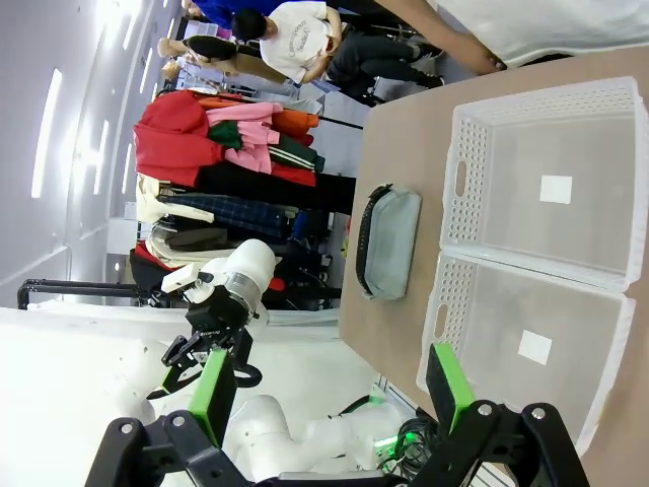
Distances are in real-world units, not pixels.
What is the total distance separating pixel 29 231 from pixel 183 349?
292.8 centimetres

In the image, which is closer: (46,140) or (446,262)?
(446,262)

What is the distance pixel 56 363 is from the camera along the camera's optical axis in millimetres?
1402

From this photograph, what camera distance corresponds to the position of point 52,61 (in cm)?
213.2

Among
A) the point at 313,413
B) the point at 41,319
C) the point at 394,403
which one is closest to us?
the point at 394,403

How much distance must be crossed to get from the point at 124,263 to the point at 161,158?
501.6 cm

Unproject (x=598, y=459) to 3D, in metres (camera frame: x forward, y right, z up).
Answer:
(0.298, 0.324, -0.249)

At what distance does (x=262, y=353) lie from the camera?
180.8 centimetres

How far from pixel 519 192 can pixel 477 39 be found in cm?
31.4

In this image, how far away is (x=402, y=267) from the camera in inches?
27.34

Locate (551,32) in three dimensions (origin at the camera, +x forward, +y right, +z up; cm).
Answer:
(40.3, 33.2, 31.9)

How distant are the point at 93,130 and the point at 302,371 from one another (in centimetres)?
412.4

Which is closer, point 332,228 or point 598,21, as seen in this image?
point 598,21

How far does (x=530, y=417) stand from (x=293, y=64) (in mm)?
2208

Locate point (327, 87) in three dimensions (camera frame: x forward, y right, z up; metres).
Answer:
(2.180, 0.005, 1.022)

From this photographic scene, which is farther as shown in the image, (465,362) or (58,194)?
(58,194)

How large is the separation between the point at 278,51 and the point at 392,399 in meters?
1.888

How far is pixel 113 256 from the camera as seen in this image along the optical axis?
5.635 metres

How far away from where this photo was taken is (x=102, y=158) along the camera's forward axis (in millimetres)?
4563

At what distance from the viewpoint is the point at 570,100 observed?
1.103 ft

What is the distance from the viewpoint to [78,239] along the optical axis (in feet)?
12.669

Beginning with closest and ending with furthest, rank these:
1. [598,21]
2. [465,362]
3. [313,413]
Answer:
[598,21] < [465,362] < [313,413]

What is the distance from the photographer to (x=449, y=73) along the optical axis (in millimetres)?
1844
